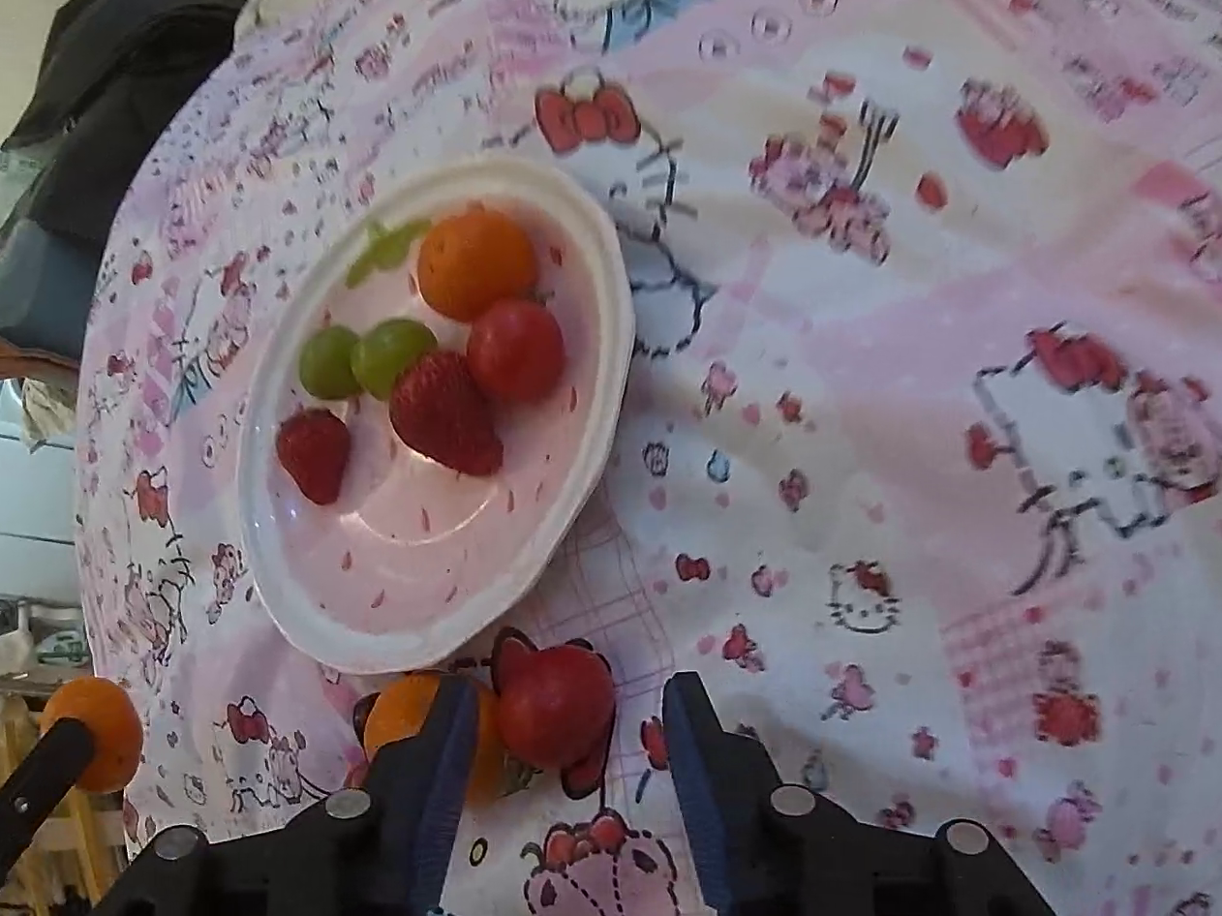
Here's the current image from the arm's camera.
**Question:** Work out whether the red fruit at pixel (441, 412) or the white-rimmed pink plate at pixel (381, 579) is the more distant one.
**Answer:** The white-rimmed pink plate is the farther one.

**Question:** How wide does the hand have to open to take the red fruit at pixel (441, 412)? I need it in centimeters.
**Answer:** Best guess: 3.0 centimeters.

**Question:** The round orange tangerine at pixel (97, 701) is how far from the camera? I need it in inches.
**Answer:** 6.1 inches from the camera.

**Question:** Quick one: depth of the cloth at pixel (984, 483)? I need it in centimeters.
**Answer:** The depth is 10.2 centimeters.

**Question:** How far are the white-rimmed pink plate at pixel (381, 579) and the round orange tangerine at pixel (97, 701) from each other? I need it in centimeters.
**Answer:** Best guess: 12.1 centimeters.

